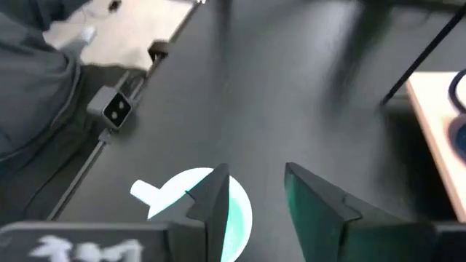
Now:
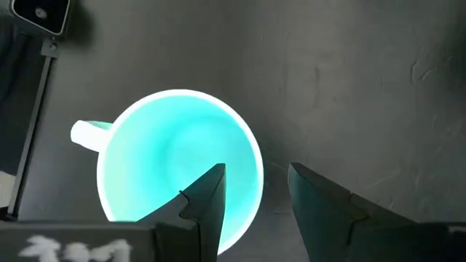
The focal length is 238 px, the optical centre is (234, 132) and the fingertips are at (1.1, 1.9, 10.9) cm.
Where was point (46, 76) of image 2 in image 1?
[96, 152]
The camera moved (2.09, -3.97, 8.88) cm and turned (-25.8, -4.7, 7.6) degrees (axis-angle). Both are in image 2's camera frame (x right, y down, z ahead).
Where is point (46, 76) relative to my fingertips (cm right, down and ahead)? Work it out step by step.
In image 1: (96, 152)
Lens distortion: small
Without the rotation = (96, 152) rotated by (25.8, 4.7, -7.6) degrees = (112, 60)
Shift in x = 112 − 46 = 66 px
Pixels from centre = 112 − 234 = -122 px
Depth = (focal length × move right − pixels from centre × move ahead) / shift = (238 × 2.09 − (-122) × 8.88) / 66 = (497.42 − (-1083.36)) / 66 = 1580.78 / 66 = 24.0 cm
Right of the camera ≈ -19.3 cm
Down from the camera ≈ -5.7 cm
Offset = (right, down, depth) − fingertips = (-19.3, -5.7, 24.0) − (1.1, 1.9, 10.9) = (-20.4, -7.6, 13.1) cm
Would closing now pinch that exact spot? no
